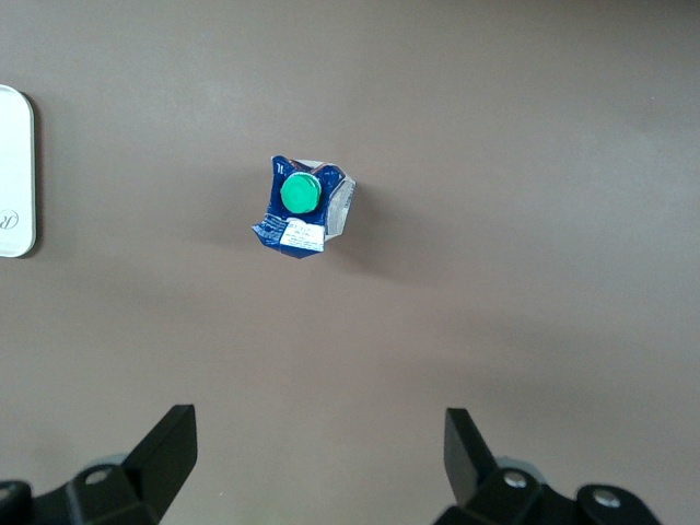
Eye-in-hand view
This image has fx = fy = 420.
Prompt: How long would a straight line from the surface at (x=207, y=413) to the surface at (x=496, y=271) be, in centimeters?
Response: 44.7 cm

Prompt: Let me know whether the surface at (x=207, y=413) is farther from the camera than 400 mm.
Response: Yes

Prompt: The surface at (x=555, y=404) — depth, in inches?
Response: 22.5 in

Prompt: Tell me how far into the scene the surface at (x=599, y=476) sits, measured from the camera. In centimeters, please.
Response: 58.6 cm

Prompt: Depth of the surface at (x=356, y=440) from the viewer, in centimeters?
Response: 59.8 cm

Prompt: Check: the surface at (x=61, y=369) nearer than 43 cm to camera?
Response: No

